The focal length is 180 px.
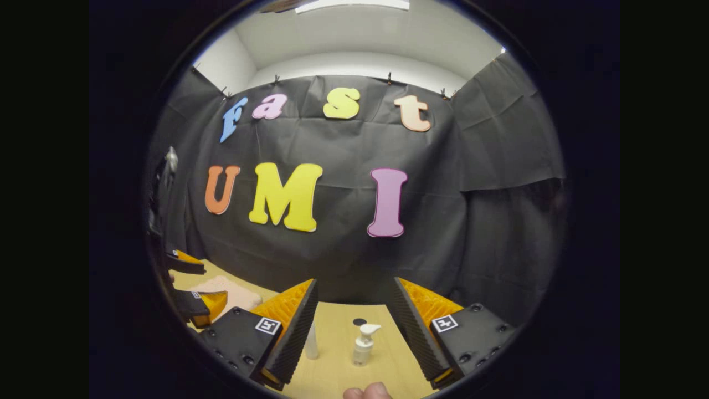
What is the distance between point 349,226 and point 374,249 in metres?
0.16

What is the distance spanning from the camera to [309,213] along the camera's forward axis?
778mm

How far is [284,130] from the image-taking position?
30.78 inches

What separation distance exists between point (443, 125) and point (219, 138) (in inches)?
53.28

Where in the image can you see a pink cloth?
[232, 293]

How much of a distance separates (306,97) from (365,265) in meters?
1.02

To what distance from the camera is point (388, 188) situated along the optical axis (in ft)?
2.50

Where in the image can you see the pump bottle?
(363, 344)

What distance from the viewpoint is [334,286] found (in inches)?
30.92

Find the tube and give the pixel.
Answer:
(312, 342)

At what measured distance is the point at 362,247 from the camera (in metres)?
0.77

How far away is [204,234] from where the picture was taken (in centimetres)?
82.9

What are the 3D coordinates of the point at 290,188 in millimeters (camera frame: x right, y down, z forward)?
(-277, -142, 779)

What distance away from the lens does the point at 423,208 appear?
0.78m

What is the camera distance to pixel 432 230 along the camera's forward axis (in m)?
0.78

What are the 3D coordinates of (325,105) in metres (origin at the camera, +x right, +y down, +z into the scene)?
(-0.138, -0.665, 0.786)

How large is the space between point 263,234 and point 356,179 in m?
0.52
